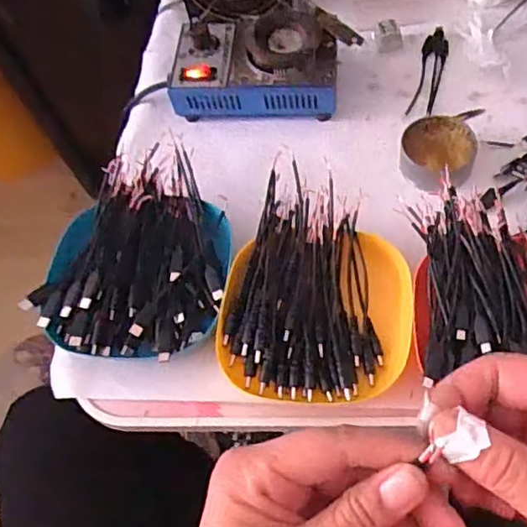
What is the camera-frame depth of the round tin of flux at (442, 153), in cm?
51.6
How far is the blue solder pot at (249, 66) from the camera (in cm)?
55.3
